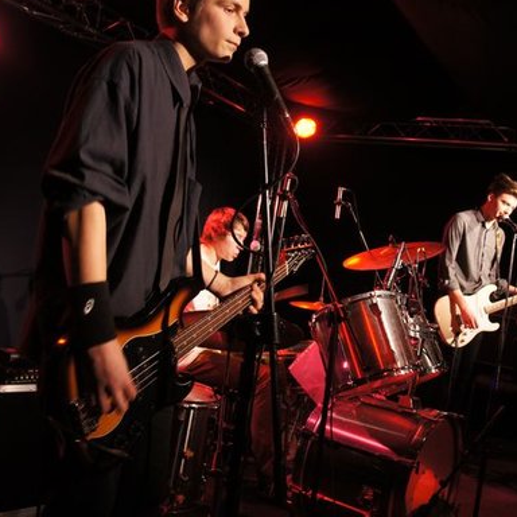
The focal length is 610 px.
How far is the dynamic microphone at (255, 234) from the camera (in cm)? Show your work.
Opposite edges: (256, 217), (255, 252)
Physical size across the line of sight ≈ 17.4 cm
Apparent size = √((256 - 255)² + (252 - 217)²) = 35 px
Distance = focal length · physical size / apparent size = 610 · 17.4 / 35 = 303.3 cm
